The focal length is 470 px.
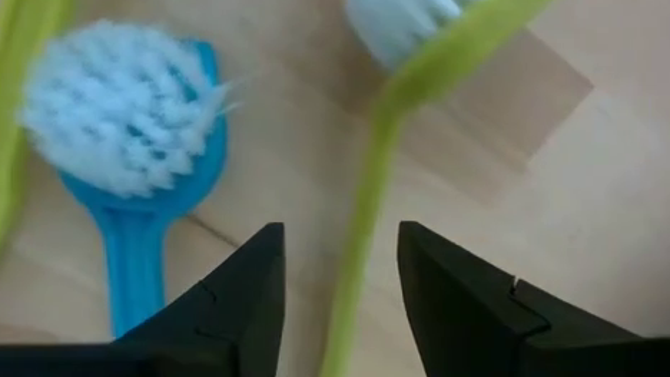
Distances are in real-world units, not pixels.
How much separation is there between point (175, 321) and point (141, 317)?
0.06 metres

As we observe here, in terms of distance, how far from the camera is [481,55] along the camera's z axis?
0.10 metres

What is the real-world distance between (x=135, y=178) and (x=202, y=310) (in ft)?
0.12

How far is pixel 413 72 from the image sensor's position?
0.316 ft

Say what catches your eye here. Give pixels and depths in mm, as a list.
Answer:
- blue brush (132,128): 88 mm
- yellow-green brush handle (357,257): 140 mm

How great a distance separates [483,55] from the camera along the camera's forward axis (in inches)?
3.73

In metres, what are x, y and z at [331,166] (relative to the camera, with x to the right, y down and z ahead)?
(-0.001, -0.006, 0.130)

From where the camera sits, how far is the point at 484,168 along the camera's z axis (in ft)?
0.43

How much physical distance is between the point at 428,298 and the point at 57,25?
0.10m

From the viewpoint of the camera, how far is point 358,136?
0.13 meters

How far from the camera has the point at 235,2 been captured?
0.11 meters

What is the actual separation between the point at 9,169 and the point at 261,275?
0.260 ft

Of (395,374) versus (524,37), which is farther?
(395,374)

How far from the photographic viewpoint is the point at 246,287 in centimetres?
7.3

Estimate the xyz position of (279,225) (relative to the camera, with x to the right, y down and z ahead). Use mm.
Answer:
(-12, 8, 104)

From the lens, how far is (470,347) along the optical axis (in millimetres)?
75

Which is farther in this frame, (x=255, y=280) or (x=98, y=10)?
(x=98, y=10)
